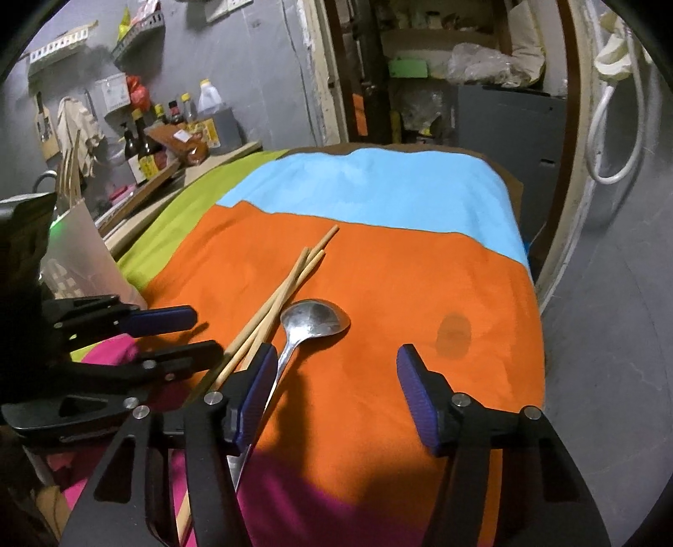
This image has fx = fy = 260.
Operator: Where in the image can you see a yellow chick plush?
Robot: can't see any yellow chick plush
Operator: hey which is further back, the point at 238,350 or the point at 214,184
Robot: the point at 214,184
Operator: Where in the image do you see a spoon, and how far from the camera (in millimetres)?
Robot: 313,320, 152 mm
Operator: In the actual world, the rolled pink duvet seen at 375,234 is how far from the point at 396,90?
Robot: not in frame
